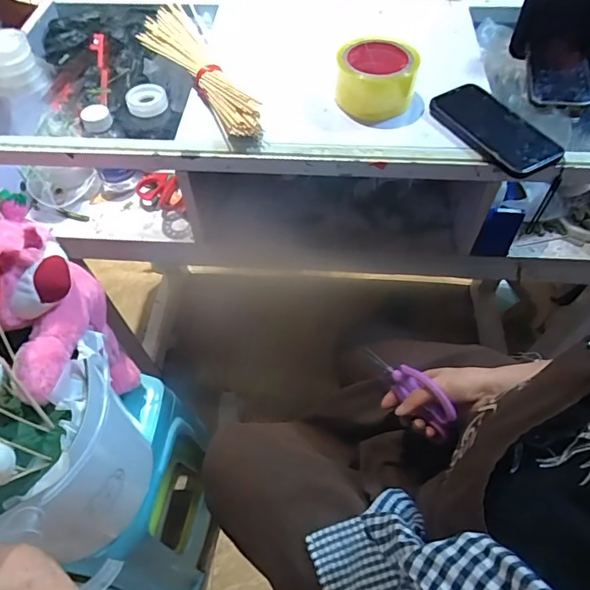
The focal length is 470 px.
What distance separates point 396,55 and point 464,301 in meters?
0.911

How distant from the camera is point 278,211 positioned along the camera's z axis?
2.335 ft

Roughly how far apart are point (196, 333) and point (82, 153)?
2.513ft

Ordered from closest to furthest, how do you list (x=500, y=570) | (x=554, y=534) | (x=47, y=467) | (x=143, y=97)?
1. (x=500, y=570)
2. (x=554, y=534)
3. (x=47, y=467)
4. (x=143, y=97)

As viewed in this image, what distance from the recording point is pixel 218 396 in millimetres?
1213

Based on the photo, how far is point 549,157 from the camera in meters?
0.527

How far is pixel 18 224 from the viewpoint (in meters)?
0.481

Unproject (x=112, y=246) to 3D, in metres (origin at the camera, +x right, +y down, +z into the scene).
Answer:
(-0.279, -0.073, 0.717)

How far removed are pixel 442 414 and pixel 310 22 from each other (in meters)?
0.675

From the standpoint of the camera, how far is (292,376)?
4.282 ft

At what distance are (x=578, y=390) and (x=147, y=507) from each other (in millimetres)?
623

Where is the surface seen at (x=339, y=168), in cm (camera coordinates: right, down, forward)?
(5.4, -15.2, 56.1)

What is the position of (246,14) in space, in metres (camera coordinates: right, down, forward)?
(-0.081, -0.470, 0.789)

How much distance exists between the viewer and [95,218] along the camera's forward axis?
2.399 ft

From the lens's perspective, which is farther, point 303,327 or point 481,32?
point 303,327

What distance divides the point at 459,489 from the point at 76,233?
638 millimetres

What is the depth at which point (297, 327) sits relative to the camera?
134.6 cm

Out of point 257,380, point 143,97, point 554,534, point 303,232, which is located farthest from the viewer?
point 257,380

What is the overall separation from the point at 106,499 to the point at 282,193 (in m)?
0.471

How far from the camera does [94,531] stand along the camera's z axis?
22.64 inches

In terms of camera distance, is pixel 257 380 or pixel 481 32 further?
pixel 257 380

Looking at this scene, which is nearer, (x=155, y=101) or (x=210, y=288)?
(x=155, y=101)

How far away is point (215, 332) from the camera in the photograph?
1.305m
